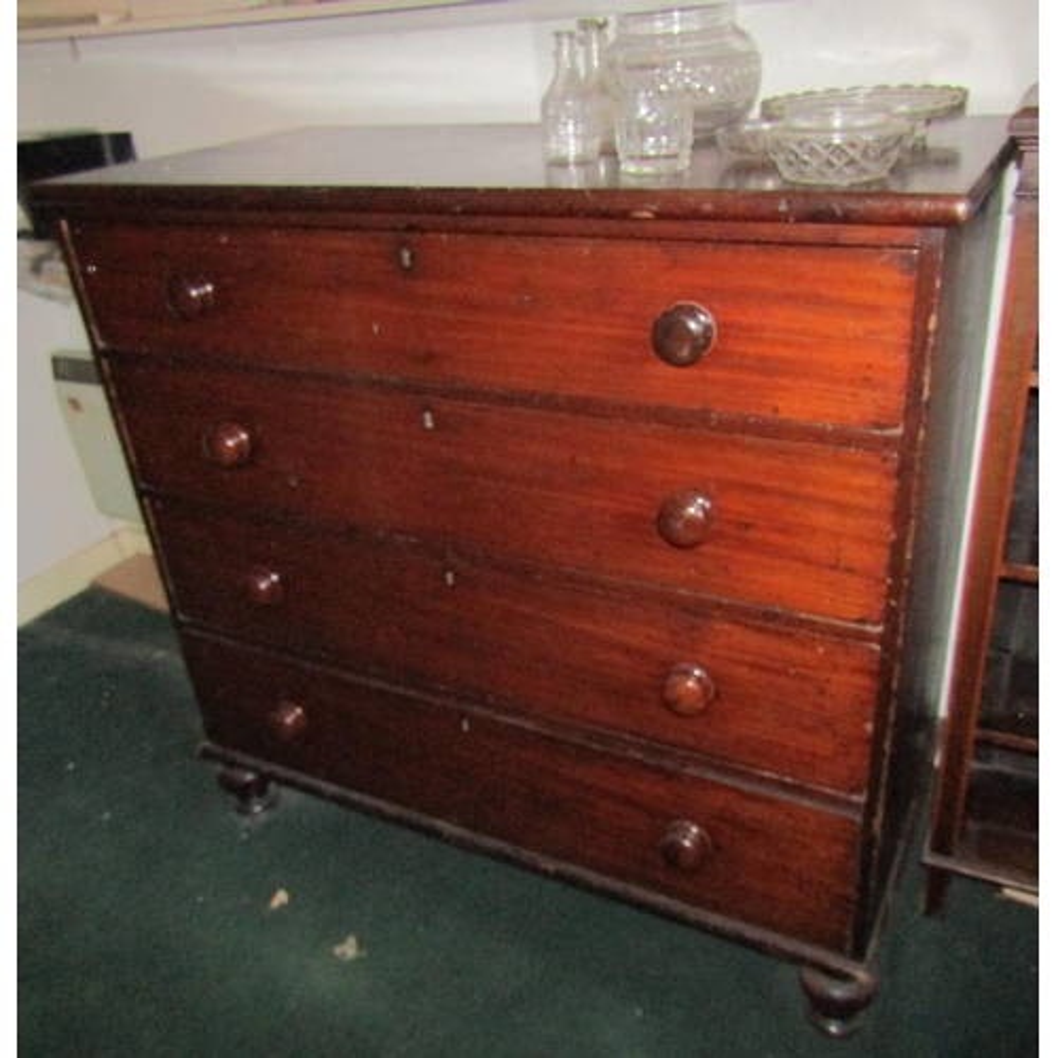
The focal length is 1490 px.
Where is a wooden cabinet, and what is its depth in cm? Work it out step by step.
Position in the image: (561, 500)
Endpoints: (37, 195), (934, 712)
Span in the image = √((934 - 37)² + (712 - 195)²) = 1035 px
True span ≈ 123.5 cm
Distance from the camera = focal length × true span / span in the image = 1490 × 123.5 / 1035 = 177.8 cm
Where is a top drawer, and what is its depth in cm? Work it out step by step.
Position in the image: (523, 314)
Endpoints: (85, 282), (910, 339)
Span in the image = √((910 - 85)² + (339 - 282)²) = 827 px
True span ≈ 92.2 cm
Distance from the camera = focal length × true span / span in the image = 1490 × 92.2 / 827 = 166.1 cm
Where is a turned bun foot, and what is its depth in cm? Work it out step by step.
Position in the image: (836, 1001)
Endpoints: (800, 984), (864, 1012)
Span in the image = √((864 - 800)² + (1012 - 984)²) = 70 px
True span ≈ 8.8 cm
Distance from the camera = focal length × true span / span in the image = 1490 × 8.8 / 70 = 187.3 cm
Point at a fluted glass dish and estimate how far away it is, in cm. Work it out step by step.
Position in the image: (881, 98)
Endpoints: (760, 104), (965, 100)
Span in the image = √((965 - 760)² + (104 - 100)²) = 205 px
True span ≈ 24.7 cm
Distance from the camera = focal length × true span / span in the image = 1490 × 24.7 / 205 = 179.5 cm
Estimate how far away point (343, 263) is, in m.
1.742
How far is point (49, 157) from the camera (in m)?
2.490
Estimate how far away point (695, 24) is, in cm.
184.6
